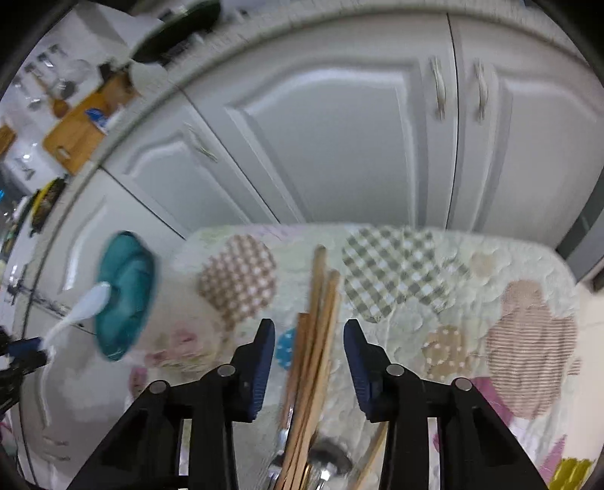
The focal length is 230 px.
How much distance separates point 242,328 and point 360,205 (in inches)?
15.29

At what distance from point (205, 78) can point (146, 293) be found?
35.3cm

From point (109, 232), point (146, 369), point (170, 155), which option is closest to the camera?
point (146, 369)

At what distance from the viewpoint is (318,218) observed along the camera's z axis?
22.81 inches

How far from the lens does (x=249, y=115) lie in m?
0.34

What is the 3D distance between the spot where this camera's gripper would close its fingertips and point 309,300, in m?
0.10

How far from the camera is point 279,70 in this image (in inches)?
9.92

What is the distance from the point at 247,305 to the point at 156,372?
18.3cm

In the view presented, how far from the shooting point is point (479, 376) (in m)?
0.14

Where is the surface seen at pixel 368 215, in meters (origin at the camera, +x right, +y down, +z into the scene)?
(0.153, -0.126, 0.530)

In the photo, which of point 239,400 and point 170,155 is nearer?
point 239,400

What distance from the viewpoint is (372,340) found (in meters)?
0.19

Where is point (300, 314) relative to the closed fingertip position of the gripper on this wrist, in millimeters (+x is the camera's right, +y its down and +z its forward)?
(-5, 8, 92)

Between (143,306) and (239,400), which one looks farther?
(143,306)

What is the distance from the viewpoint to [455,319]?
168 millimetres

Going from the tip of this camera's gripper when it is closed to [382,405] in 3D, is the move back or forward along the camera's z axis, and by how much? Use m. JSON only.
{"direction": "back", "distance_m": 0.064}

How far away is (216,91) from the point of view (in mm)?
288

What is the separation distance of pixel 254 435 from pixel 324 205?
0.48m

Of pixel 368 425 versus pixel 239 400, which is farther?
pixel 368 425

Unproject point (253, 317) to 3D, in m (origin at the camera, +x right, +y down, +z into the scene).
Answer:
(-0.055, 0.054, 0.245)

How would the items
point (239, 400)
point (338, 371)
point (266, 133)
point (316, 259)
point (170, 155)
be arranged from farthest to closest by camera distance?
point (170, 155)
point (266, 133)
point (316, 259)
point (338, 371)
point (239, 400)

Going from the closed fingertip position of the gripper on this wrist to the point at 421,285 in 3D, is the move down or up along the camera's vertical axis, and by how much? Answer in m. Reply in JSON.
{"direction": "up", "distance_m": 0.021}

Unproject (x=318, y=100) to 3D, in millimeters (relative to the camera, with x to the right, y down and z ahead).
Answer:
(23, -261, 294)

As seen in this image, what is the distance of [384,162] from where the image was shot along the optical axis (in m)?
0.38

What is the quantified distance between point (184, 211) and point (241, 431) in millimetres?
661

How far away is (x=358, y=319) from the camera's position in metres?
0.20
